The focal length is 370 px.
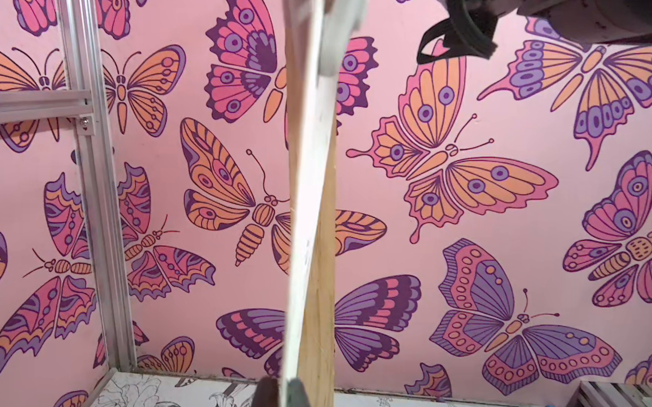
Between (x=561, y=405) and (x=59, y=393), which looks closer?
(x=59, y=393)

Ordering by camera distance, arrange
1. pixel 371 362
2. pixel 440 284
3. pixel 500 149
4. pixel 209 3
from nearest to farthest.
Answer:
pixel 209 3, pixel 500 149, pixel 440 284, pixel 371 362

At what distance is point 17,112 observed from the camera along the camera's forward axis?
0.36 m

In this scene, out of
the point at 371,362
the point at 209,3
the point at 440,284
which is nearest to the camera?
the point at 209,3

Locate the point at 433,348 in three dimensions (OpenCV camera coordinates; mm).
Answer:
(163, 212, 604)

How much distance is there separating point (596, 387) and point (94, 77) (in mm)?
849

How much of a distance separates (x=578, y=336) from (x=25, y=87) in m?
0.82

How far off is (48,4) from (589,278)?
81.4cm

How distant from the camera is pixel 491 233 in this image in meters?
0.55

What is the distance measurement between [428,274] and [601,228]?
0.23m

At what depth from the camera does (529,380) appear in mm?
612

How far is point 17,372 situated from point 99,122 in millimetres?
323

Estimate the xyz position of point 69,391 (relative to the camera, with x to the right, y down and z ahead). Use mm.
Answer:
(-374, 256, 501)

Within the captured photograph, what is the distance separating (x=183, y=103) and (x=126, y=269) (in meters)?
0.28

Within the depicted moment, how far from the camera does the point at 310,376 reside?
0.23 metres

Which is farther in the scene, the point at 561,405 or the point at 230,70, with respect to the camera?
the point at 561,405

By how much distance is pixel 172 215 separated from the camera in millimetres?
556

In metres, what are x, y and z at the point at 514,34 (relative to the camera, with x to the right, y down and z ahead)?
(0.230, -0.197, 0.478)

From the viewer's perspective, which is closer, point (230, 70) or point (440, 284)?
point (230, 70)

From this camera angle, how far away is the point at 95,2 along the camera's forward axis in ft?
1.54

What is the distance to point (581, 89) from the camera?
19.50 inches

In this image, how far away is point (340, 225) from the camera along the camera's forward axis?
0.55 metres

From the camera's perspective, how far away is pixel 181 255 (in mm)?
574
